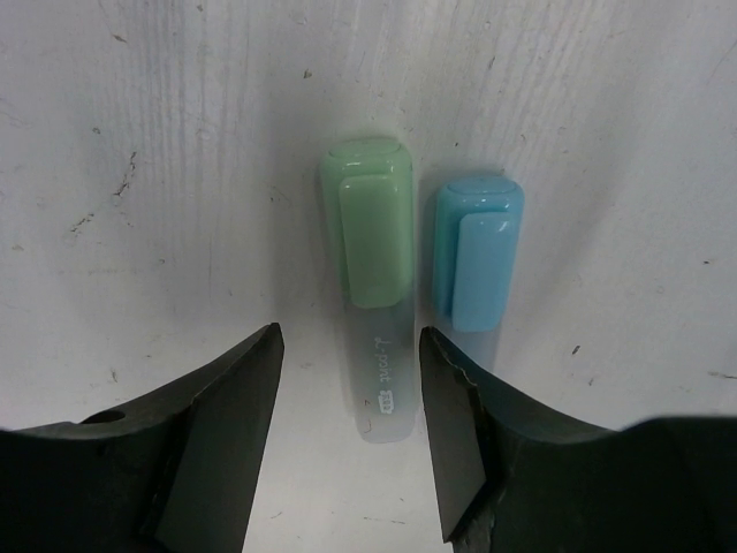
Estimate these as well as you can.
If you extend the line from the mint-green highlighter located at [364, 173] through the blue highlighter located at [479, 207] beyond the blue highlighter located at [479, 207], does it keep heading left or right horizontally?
Right

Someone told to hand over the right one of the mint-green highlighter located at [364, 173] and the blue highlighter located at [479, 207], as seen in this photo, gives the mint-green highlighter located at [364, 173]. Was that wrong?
Yes

